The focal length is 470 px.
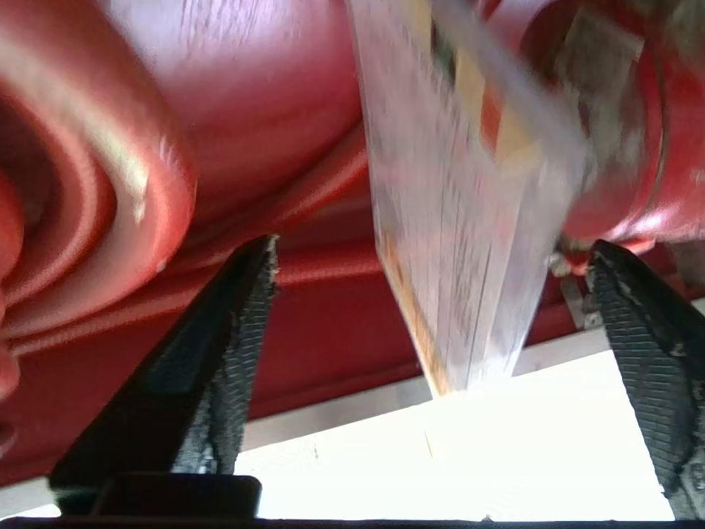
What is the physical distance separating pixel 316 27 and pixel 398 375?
236 mm

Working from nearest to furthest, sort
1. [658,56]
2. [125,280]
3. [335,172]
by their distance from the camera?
[658,56] → [125,280] → [335,172]

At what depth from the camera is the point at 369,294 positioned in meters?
0.357

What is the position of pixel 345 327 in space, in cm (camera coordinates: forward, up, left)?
(35.3, -4.7, 0.4)

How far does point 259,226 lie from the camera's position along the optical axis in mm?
314

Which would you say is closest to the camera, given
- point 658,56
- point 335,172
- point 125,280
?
point 658,56

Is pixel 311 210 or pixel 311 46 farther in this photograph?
pixel 311 210

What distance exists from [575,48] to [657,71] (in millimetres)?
29

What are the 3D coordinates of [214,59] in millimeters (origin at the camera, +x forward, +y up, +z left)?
(212, 89, 59)

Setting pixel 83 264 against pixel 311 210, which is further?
pixel 311 210

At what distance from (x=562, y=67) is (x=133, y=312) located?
269 millimetres

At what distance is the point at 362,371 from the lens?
0.347 m

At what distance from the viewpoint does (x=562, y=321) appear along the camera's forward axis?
0.365 m

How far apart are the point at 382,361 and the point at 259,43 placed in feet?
0.742

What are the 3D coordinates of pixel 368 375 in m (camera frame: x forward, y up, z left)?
(0.347, -0.081, -0.012)

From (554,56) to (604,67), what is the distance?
21 millimetres

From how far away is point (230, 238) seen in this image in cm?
31.6

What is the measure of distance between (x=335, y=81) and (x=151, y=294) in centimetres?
16.9

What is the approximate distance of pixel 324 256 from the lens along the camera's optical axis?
31.0 cm

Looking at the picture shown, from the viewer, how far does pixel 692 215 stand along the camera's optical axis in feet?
0.504

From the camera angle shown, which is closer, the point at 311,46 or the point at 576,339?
the point at 311,46

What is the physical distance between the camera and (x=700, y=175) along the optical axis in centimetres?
13.9

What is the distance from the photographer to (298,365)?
1.136ft
